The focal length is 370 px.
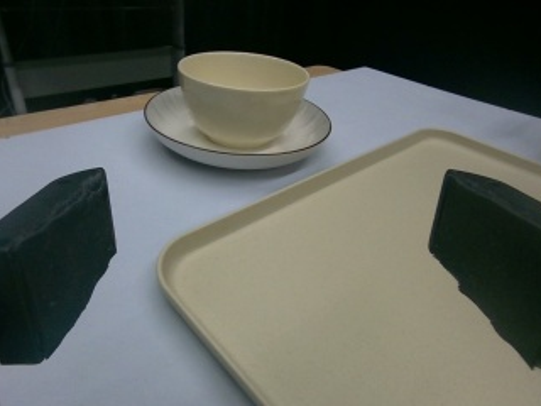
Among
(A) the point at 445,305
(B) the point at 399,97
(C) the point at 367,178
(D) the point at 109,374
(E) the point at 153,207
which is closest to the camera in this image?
(D) the point at 109,374

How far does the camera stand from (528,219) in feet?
0.24

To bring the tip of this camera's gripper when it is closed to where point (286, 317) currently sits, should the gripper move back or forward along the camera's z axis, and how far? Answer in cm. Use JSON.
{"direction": "forward", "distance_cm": 8.5}

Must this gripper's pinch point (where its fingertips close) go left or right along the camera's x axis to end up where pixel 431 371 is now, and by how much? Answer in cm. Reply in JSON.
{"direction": "right", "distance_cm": 7.6}

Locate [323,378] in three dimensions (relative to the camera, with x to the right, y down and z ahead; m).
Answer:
(0.024, 0.082, 0.172)

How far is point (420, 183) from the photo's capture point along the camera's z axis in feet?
1.12

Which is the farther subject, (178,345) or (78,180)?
(178,345)

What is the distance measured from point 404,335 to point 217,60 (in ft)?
1.00

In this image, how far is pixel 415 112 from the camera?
515mm

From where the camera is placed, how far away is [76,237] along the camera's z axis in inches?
2.63

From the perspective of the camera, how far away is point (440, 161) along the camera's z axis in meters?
0.39

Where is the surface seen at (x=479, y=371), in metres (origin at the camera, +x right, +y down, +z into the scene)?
(0.103, 0.083, 0.188)

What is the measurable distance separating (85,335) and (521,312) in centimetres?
17.8

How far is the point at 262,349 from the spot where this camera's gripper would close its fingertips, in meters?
0.09

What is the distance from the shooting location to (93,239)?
0.07 meters

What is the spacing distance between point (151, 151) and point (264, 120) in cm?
11.2

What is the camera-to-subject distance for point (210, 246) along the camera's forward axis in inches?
9.28

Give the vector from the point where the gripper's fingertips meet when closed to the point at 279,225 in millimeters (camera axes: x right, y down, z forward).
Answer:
(3, 10, 150)

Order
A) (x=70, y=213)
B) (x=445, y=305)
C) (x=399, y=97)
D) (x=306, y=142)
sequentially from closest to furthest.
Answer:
(x=70, y=213), (x=445, y=305), (x=306, y=142), (x=399, y=97)

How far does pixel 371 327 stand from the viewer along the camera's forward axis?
200mm

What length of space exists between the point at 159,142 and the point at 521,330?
331 millimetres

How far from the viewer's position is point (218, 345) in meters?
0.17

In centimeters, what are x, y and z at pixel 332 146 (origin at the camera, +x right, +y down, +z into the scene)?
(6.4, -6.0, 39.3)

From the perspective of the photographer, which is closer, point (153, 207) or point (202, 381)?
point (202, 381)

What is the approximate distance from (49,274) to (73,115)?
1.422ft

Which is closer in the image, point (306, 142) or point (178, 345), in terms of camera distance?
point (178, 345)

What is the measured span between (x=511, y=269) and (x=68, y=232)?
0.09 meters
